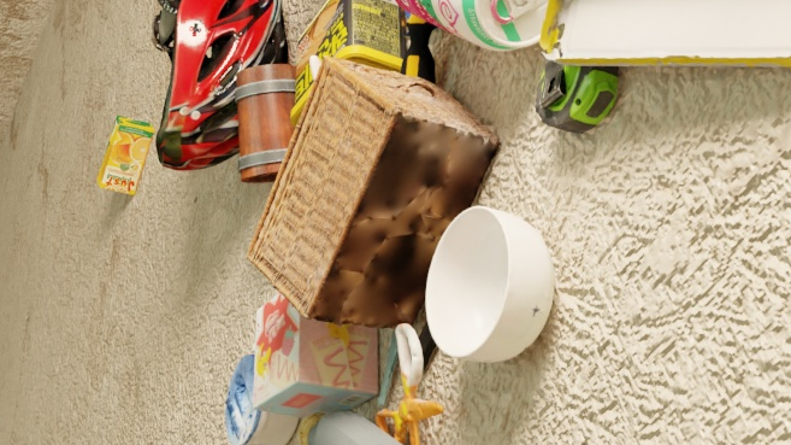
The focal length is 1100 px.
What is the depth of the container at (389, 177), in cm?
87.4
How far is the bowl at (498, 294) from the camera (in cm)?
75.5
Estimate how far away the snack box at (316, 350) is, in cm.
96.2
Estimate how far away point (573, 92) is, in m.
0.727
